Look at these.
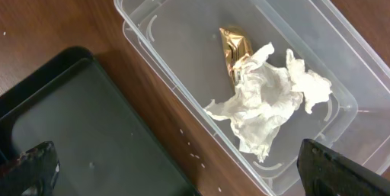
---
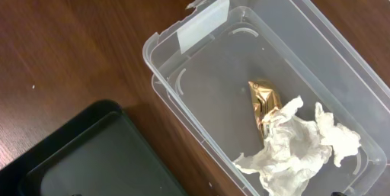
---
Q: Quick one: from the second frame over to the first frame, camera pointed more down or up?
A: Down.
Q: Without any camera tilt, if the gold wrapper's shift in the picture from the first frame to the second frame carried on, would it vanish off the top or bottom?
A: Bottom.
